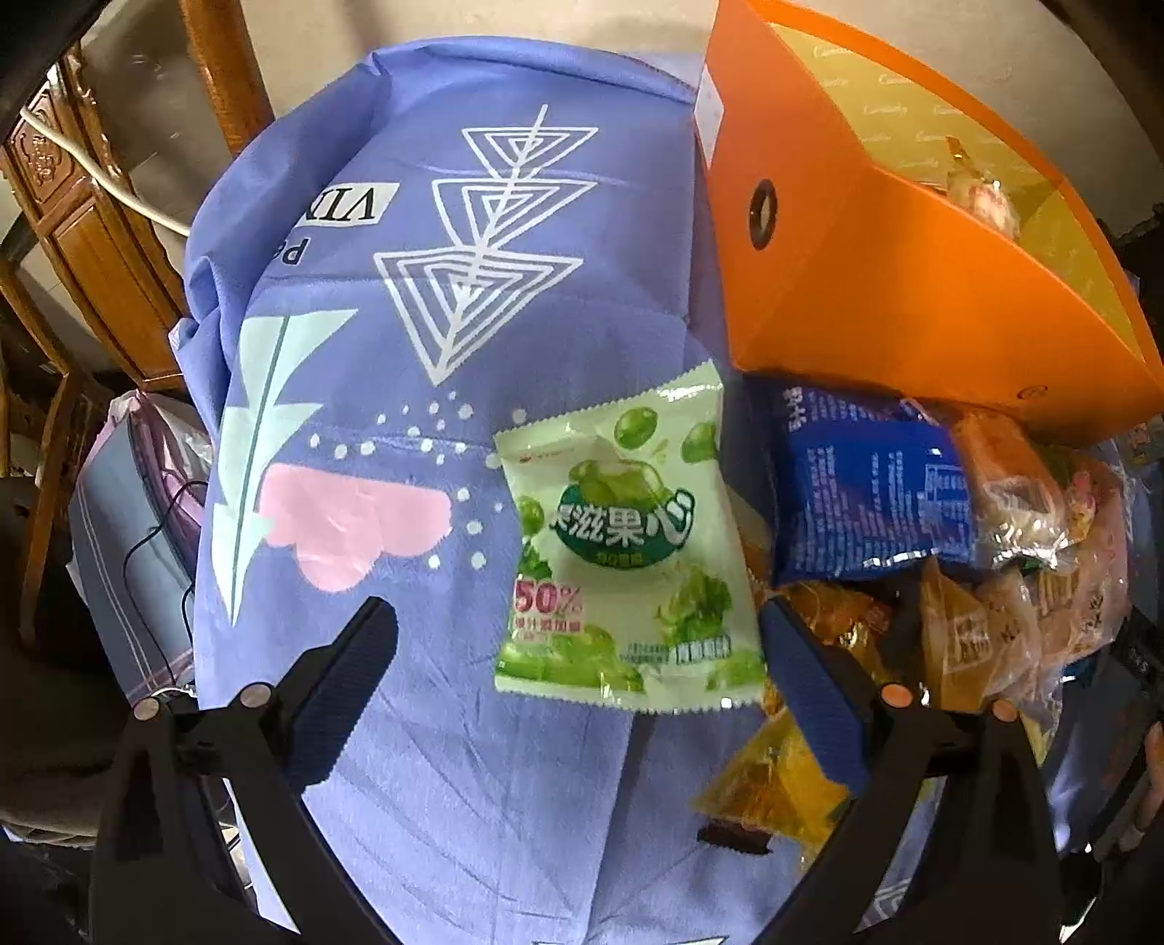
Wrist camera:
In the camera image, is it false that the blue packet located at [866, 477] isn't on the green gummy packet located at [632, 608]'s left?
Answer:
no
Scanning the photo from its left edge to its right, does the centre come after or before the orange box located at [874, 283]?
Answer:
before
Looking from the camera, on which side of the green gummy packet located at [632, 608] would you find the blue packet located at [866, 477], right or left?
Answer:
right
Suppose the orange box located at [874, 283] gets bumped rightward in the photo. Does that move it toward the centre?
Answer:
no
